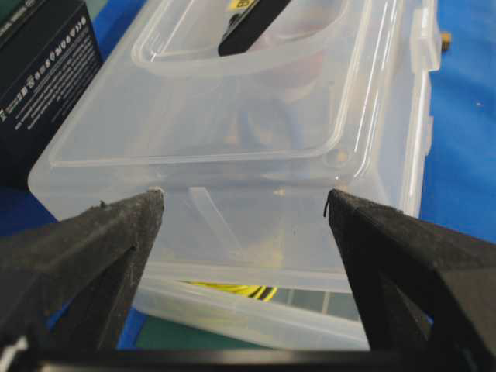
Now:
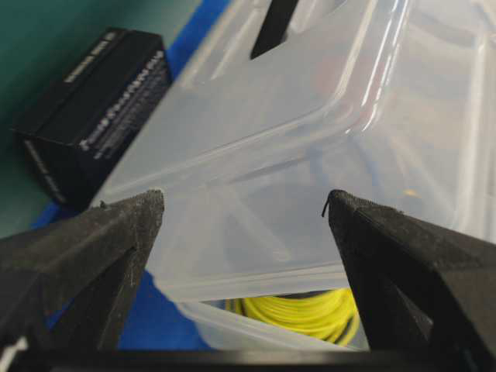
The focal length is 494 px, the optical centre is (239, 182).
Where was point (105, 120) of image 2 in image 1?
[25, 89]
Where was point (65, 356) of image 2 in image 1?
on the gripper
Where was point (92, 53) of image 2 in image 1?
[11, 19]
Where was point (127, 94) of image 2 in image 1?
[49, 62]
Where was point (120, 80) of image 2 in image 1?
[40, 47]
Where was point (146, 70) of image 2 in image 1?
[69, 38]
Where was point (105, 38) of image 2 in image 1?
[25, 4]
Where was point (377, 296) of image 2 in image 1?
on the gripper
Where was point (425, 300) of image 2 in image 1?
on the gripper
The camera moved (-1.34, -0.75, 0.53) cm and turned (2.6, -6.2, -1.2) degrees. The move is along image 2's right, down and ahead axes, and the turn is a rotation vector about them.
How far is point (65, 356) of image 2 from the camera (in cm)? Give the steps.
Match in image 1: it moves with the camera, so can't triangulate
Estimated depth ≈ 9.7 cm
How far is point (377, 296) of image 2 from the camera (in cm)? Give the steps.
Match in image 1: it moves with the camera, so can't triangulate
Estimated depth ≈ 13.1 cm
